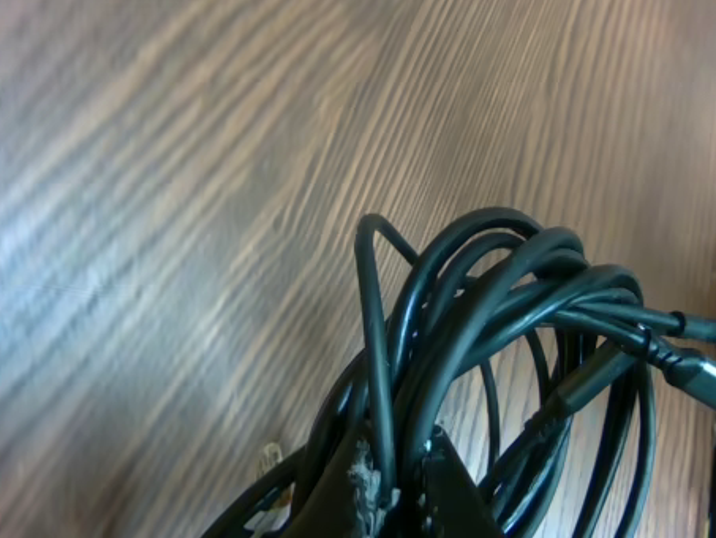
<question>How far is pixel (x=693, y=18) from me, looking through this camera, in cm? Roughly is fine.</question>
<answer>About 41 centimeters from the camera.</answer>
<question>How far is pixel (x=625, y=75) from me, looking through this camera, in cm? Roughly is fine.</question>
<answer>About 34 centimeters from the camera.</answer>
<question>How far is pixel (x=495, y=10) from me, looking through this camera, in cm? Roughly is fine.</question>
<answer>About 29 centimeters from the camera.</answer>
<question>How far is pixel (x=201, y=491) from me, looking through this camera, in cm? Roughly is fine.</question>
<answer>About 17 centimeters from the camera.</answer>
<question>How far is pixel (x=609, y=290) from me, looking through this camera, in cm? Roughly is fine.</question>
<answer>About 11 centimeters from the camera.</answer>
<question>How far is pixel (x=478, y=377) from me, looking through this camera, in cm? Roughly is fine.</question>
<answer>About 23 centimeters from the camera.</answer>
